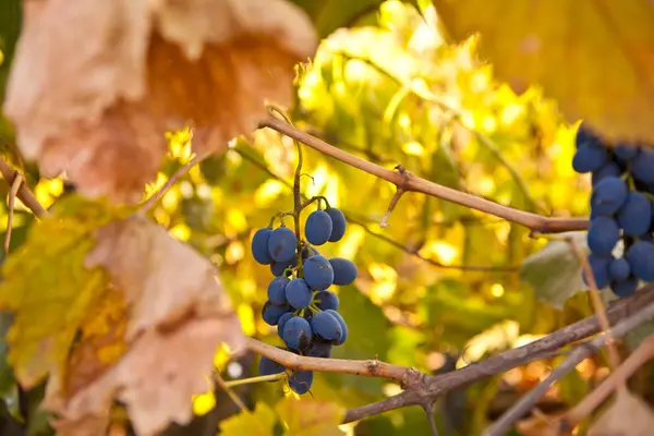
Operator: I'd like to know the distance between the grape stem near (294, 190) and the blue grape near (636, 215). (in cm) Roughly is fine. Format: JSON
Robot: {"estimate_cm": 19}
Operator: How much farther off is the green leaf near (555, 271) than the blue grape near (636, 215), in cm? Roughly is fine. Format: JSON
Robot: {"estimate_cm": 18}
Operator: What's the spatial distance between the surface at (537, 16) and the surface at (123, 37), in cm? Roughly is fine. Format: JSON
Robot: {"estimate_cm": 17}
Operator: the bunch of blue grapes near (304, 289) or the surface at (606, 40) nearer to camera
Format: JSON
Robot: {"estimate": "surface at (606, 40)"}
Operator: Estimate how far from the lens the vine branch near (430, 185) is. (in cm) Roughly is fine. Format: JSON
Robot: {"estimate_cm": 65}
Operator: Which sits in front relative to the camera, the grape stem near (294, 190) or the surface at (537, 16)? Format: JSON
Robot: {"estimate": "surface at (537, 16)"}
